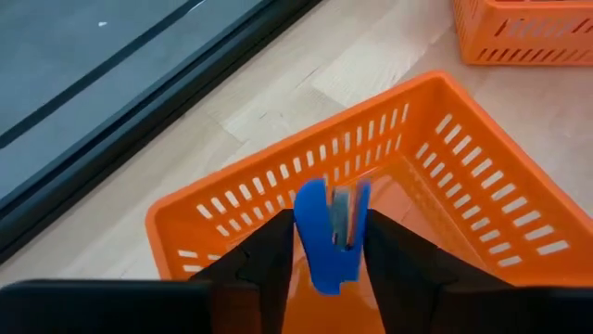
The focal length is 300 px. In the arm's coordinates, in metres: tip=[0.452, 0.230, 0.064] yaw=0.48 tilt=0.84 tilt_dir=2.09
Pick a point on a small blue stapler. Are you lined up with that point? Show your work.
Small blue stapler: pixel (331, 236)
Going straight down, the gripper lands at: (326, 222)
Gap right in the picture ≈ 0.001 m
Gap up in the picture ≈ -0.007 m
Picture right, in the arm's axes = (cos(yaw), sin(yaw)) = (cos(0.48), sin(0.48)) = (0.887, 0.462)
Picture up, in the arm's axes = (-sin(yaw), cos(yaw)) = (-0.462, 0.887)
Move = gap right · picture right + gap up · picture up = 0.001 · (0.887, 0.462) + (-0.007) · (-0.462, 0.887) = (0.004, -0.006) m
Goal = tip + move = (0.452, 0.230) + (0.004, -0.006) = (0.456, 0.224) m
Length of the move = √(0.004² + (-0.006)²) = 0.007 m
Lined up (within 0.02 m)? 0.007 < 0.02, so yes
